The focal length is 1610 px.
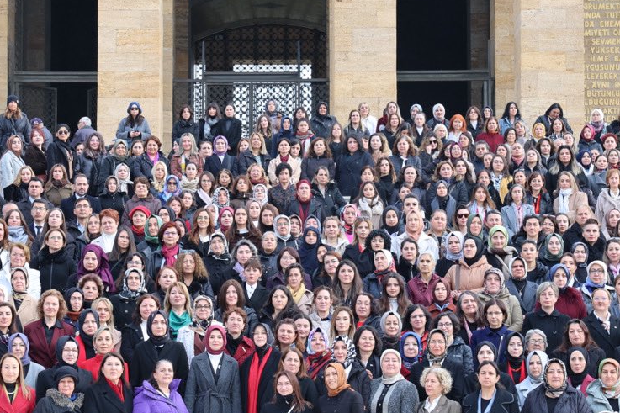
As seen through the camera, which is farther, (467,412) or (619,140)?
(619,140)

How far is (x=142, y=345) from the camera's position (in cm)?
1452

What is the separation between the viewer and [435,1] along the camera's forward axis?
37.2 m

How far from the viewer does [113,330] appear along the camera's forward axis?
14.4m

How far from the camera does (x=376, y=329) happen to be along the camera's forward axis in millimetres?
14977

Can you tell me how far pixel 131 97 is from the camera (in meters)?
24.4

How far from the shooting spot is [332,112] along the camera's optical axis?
24.7m

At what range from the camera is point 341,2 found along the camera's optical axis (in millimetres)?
24964

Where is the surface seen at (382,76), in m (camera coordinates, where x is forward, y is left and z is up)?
(24.79, -1.11, 1.99)

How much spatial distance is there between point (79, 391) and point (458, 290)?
4351mm

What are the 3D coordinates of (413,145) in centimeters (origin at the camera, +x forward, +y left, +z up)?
(2006, -128, 75)

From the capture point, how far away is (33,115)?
96.9 feet

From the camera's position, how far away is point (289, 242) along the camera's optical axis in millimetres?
17231

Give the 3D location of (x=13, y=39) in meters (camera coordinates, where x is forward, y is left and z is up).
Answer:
(29.03, 5.35, 3.01)

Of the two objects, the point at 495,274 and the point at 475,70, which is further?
the point at 475,70

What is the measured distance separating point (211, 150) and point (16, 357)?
6.93 m

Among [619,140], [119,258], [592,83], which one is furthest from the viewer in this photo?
[592,83]

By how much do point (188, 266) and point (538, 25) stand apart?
1072 cm

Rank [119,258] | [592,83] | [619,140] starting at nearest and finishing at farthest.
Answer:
[119,258] < [619,140] < [592,83]

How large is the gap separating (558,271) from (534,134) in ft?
17.9

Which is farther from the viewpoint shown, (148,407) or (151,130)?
(151,130)

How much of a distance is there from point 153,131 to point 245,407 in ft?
33.5

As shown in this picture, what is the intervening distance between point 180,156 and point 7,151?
217 centimetres
